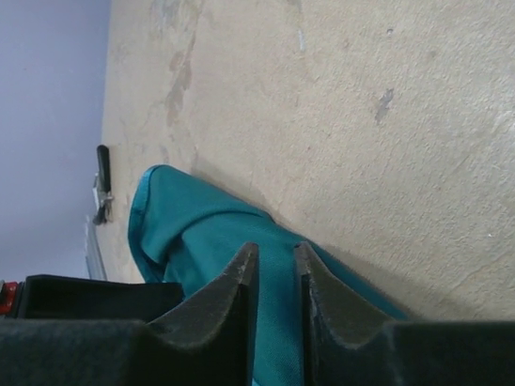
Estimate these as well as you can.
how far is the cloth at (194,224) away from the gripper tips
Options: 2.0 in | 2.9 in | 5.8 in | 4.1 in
2.9 in
